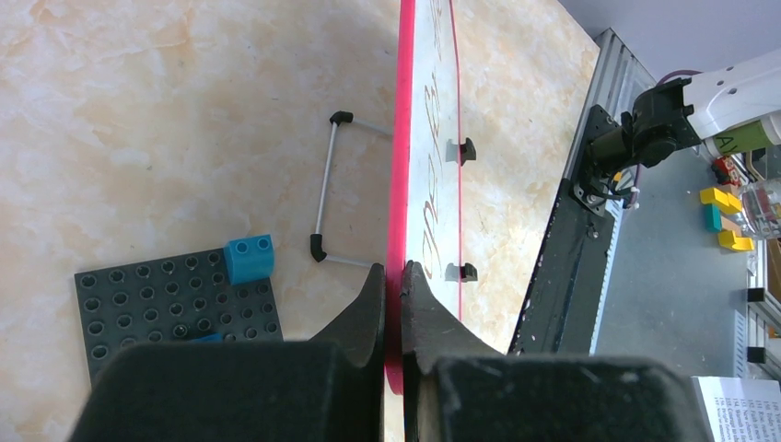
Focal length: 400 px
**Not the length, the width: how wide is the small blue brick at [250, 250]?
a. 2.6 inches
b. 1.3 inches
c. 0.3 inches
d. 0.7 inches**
b

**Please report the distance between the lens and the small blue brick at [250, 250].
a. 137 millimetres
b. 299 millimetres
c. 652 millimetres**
b

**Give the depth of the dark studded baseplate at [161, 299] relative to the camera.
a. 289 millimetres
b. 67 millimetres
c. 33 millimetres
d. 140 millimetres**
a

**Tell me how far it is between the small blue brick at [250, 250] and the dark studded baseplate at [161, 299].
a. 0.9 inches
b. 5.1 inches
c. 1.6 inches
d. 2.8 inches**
d

